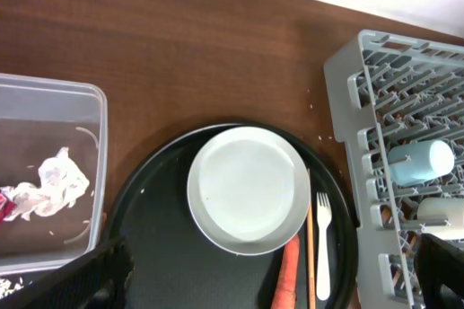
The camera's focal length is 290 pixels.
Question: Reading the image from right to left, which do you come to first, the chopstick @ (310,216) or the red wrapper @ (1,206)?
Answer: The chopstick

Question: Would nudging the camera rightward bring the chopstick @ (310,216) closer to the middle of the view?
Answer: Yes

